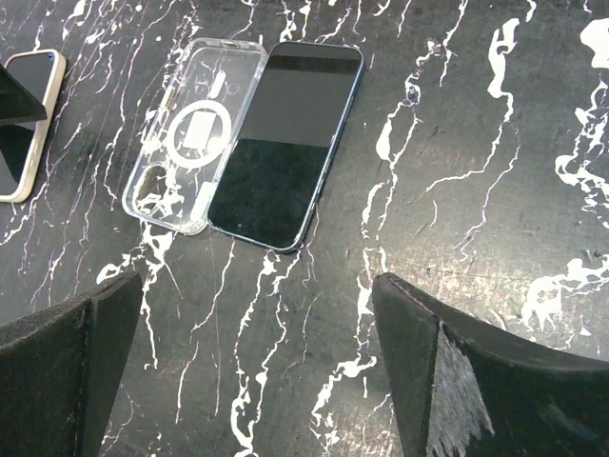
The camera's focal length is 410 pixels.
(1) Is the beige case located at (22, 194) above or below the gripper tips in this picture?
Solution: In the picture, the beige case located at (22, 194) is above the gripper tips.
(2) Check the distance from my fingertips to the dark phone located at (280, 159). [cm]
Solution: The straight-line distance between the gripper tips and the dark phone located at (280, 159) is 14.3 centimetres.
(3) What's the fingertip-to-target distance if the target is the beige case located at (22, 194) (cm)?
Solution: From the fingertips, the distance to the beige case located at (22, 194) comes to 31.5 centimetres.
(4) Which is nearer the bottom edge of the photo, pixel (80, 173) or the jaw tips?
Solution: The jaw tips are nearer the bottom of the photo than pixel (80, 173).
